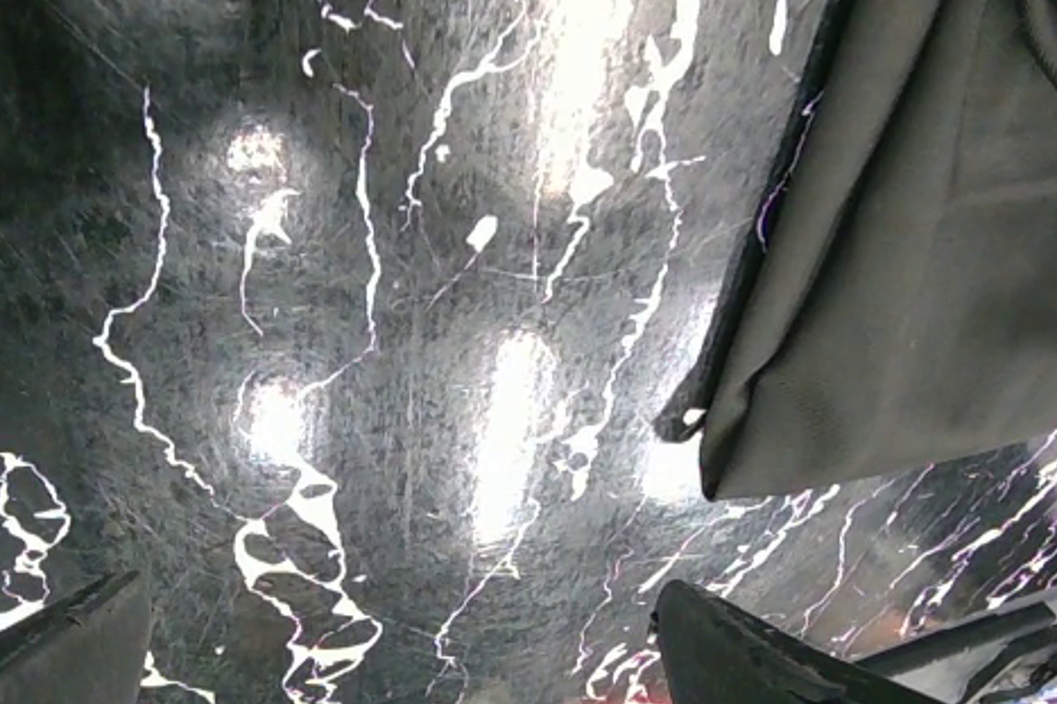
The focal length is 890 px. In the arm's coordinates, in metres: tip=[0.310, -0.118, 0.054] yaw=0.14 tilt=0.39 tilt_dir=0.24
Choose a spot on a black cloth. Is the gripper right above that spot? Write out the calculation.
Black cloth: pixel (940, 311)
Going straight down, the gripper lands at: (326, 424)
Gap right in the picture ≈ 0.137 m
Gap up in the picture ≈ 0.006 m
Picture right, in the arm's axes = (cos(yaw), sin(yaw)) = (cos(0.14), sin(0.14)) = (0.990, 0.140)
Picture up, in the arm's axes = (-sin(yaw), cos(yaw)) = (-0.140, 0.990)
Move = gap right · picture right + gap up · picture up = 0.137 · (0.990, 0.140) + 0.006 · (-0.140, 0.990) = (0.135, 0.025) m
New position = tip + move = (0.310, -0.118) + (0.135, 0.025) = (0.445, -0.093) m
Length of the move = √(0.135² + 0.025²) = 0.137 m
Lined up (within 0.02 m)? 0.137 ≥ 0.02, so no
